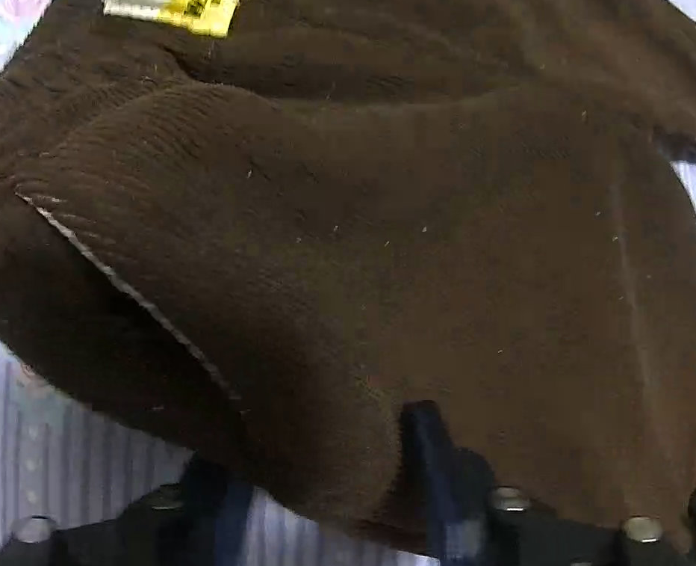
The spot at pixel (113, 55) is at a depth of 9.7 cm.
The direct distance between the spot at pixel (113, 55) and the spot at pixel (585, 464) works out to 20.1 cm.
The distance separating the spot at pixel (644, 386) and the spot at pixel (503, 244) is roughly 9.8 cm.
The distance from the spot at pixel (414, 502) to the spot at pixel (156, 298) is 8.1 cm.
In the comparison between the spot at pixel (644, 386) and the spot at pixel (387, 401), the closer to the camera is the spot at pixel (387, 401).
